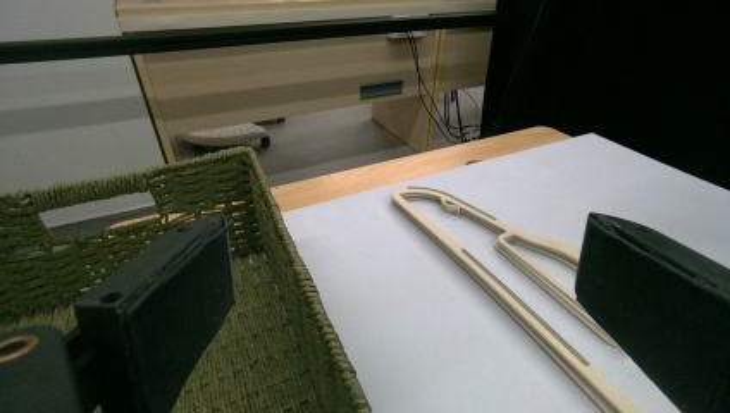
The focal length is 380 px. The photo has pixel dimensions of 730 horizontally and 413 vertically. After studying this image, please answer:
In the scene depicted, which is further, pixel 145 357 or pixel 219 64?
pixel 219 64

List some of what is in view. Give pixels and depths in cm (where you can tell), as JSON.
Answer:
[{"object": "basket wall", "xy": [284, 258], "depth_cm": 24.9}, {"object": "hanger", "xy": [482, 250]}]

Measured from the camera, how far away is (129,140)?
49.51 inches

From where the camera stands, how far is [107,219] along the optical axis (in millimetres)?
1364

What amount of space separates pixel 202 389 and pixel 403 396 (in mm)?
150

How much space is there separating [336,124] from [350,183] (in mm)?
1726

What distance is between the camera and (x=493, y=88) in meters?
1.591

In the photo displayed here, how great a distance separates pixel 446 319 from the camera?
1.106ft

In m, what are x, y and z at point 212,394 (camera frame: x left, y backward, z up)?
(0.112, -0.272, -0.138)

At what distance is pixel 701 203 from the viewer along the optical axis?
497mm

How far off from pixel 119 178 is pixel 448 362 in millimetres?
310

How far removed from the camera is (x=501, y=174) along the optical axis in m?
0.556

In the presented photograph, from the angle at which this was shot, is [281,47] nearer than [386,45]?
Yes

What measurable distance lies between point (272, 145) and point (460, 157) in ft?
4.967

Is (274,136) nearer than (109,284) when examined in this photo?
No

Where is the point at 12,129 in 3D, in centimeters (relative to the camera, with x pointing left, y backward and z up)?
(104.2, -109.7, 22.7)

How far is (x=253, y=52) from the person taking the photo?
1327mm

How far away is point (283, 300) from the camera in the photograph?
336 millimetres
